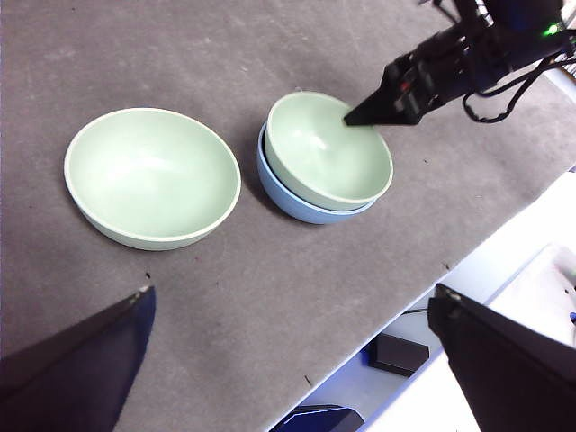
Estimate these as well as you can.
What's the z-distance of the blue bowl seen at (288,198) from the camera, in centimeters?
38.1 centimeters

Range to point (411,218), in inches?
19.6 inches

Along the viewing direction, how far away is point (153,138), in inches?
15.2 inches

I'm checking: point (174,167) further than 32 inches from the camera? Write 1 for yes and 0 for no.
0

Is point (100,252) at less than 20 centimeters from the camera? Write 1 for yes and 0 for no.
0

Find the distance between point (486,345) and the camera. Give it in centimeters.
10.2 centimeters

